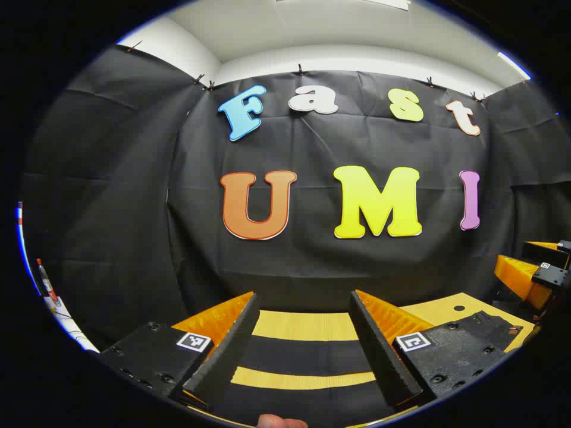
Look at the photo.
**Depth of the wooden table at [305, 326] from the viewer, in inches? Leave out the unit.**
20

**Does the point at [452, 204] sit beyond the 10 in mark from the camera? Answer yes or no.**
Yes

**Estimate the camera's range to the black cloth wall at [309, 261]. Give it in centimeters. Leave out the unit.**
62

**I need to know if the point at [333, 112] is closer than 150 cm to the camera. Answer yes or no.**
Yes

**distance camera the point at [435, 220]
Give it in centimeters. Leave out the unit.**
53

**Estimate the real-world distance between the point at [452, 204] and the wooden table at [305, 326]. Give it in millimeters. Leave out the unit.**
734

